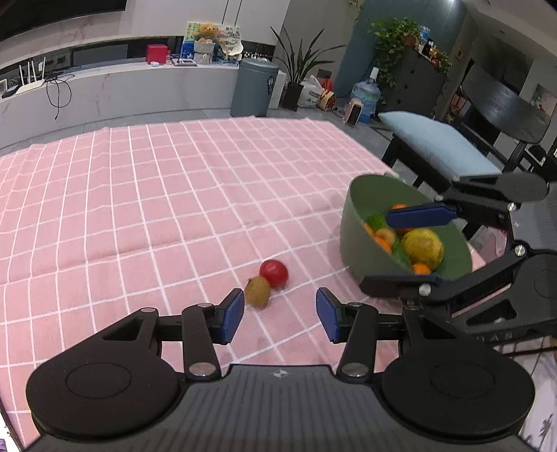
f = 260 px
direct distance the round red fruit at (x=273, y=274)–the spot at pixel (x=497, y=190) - 216 mm.
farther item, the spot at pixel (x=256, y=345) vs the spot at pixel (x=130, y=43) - The spot at pixel (x=130, y=43).
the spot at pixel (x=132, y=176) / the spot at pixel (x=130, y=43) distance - 1607 mm.
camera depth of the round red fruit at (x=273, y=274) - 259 mm.
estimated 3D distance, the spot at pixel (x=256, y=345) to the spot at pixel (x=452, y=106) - 5063 mm.
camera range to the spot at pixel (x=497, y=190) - 135 mm.
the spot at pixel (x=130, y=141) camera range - 397 mm.
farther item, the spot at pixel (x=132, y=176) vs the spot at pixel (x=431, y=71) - The spot at pixel (x=431, y=71).
